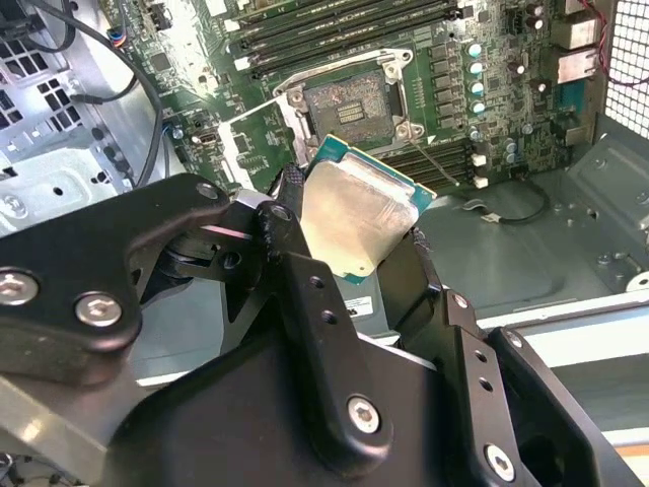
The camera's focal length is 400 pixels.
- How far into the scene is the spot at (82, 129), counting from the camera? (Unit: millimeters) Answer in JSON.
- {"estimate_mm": 312}
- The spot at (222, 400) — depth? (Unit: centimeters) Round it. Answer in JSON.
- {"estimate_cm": 6}
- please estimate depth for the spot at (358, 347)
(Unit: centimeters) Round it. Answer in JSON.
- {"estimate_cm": 7}
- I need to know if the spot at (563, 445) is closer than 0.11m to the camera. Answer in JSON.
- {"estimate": true}
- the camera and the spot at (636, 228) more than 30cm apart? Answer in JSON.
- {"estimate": false}
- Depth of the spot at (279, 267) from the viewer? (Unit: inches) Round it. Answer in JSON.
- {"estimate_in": 4}
